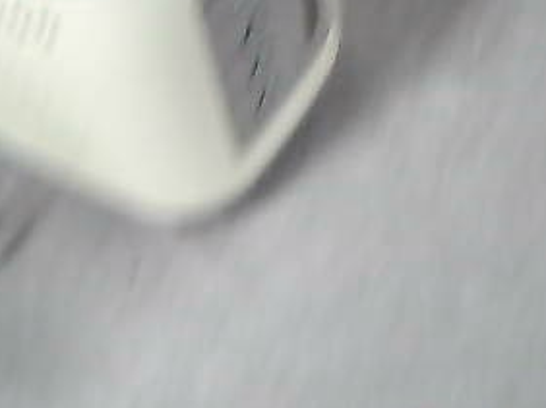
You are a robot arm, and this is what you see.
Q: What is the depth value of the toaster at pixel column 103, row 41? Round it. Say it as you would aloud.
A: Thirty-two centimetres
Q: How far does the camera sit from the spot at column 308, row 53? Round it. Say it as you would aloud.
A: Forty-two centimetres
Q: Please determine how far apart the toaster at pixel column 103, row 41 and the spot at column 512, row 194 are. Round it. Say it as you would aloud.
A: Twenty-one centimetres
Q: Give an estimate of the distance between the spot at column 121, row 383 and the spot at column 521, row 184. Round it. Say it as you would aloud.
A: Twenty-one centimetres
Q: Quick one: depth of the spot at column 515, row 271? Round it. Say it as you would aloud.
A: Forty-one centimetres
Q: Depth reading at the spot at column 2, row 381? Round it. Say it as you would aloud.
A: Forty-one centimetres
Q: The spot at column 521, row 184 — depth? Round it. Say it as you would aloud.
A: Forty-three centimetres
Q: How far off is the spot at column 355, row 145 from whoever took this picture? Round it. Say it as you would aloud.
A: Forty-six centimetres
